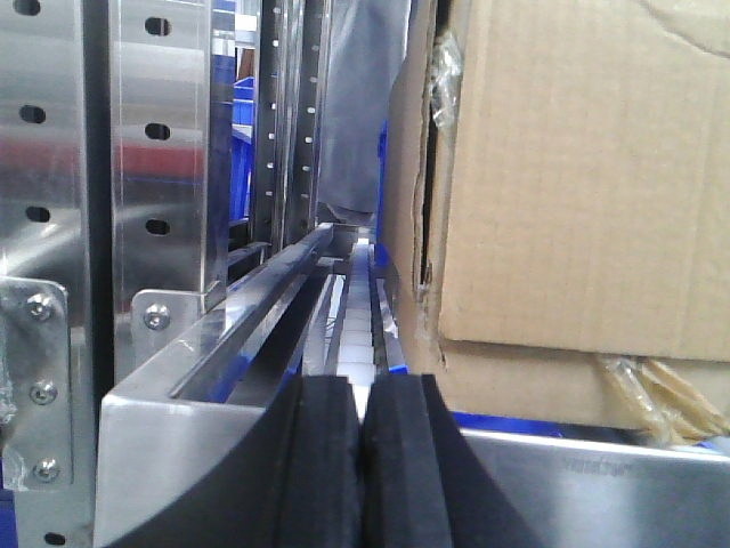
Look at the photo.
- Compute the depth of the surface at (209, 166) in camera coordinates. Round it. Tell me briefly.
- Approximately 27cm.
- From the camera's point of view, how much farther is the surface at (209, 101) than the surface at (500, 89)? Round it. Answer in a sentence.
- It's 5cm deeper.
- For this image, determine the depth of the surface at (635, 248). Round it. Answer in a sentence.
- I'd estimate 22cm.
- Under 3.2cm from the camera, the surface at (405, 488)?
- nope
- In terms of depth, which comes first from the camera: the surface at (197, 208) or the surface at (241, 410)? Tell me briefly.
- Should be the surface at (241, 410).
